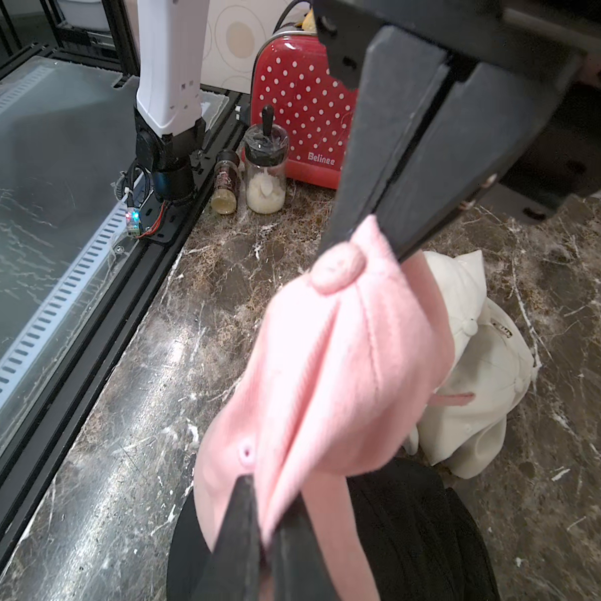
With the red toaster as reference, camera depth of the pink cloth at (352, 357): closer.
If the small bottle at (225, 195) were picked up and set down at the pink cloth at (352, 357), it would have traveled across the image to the right.
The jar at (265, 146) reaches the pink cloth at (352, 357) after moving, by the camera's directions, 2.0 cm right, 20.5 cm down and 38.4 cm back.
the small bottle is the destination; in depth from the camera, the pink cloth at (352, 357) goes farther
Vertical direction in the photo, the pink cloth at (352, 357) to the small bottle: up.
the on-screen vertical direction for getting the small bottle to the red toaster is up
